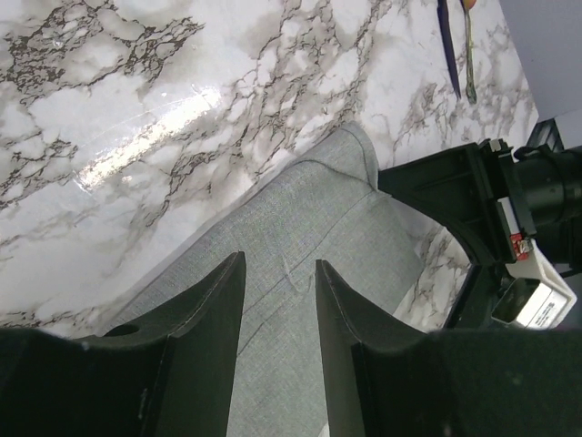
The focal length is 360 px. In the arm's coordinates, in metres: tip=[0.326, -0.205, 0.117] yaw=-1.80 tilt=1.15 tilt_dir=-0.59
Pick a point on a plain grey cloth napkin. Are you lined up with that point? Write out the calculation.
Plain grey cloth napkin: pixel (324, 209)
Spot straight below the gripper: (187, 271)
Offset right in the picture ≈ 0.108 m
Offset up in the picture ≈ 0.050 m
Picture right, in the arm's axes = (cos(yaw), sin(yaw)) = (cos(-1.80), sin(-1.80)) = (-0.227, -0.974)
Picture up, in the arm's axes = (-sin(yaw), cos(yaw)) = (0.974, -0.227)
Move = offset right × picture right + offset up × picture up = 0.108 × (-0.227, -0.974) + 0.050 × (0.974, -0.227) = (0.024, -0.117) m
New position = tip + move = (0.326, -0.205) + (0.024, -0.117) = (0.350, -0.322) m
Distance to move = √(0.024² + (-0.117)²) = 0.119 m
Lined up (within 0.02 m)? 0.119 ≥ 0.02, so no
